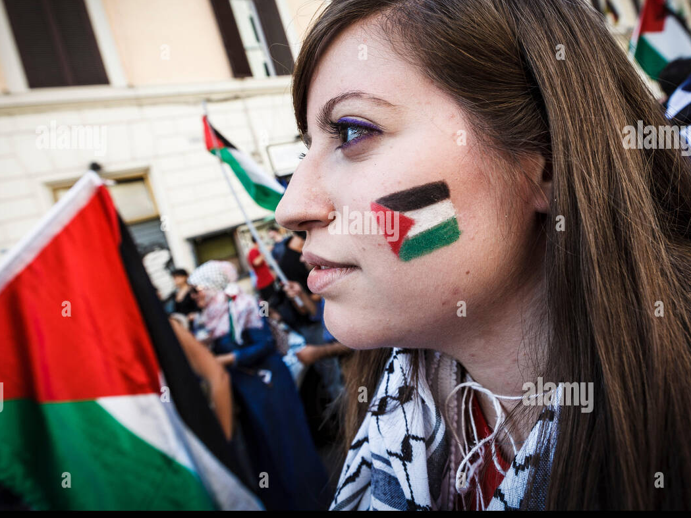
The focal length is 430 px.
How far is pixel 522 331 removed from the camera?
3.49 feet

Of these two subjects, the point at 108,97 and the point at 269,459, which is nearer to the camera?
the point at 269,459

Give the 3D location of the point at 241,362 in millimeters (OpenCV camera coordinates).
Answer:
(-707, 712, 2960)

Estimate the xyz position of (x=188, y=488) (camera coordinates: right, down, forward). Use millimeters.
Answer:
(-560, 823, 1559)

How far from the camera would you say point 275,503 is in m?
2.60

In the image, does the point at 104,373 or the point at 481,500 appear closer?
the point at 481,500

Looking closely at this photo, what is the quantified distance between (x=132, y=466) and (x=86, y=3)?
233 inches

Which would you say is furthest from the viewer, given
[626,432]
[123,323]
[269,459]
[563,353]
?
[269,459]

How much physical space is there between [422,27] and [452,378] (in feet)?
3.10

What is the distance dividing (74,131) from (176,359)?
515 centimetres

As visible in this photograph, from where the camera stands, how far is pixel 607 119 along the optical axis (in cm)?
97

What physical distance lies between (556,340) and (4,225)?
6136 mm

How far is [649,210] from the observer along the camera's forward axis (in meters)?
0.93

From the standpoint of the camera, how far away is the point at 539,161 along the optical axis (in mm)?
1016

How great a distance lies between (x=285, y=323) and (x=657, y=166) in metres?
3.40

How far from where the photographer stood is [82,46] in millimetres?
5332

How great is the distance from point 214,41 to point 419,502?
6.51 meters

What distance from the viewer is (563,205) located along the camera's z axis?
36.8 inches

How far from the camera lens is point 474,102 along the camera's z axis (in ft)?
3.22

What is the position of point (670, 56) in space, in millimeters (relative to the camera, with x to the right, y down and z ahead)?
(3316, -2070, 4175)

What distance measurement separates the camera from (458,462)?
118cm
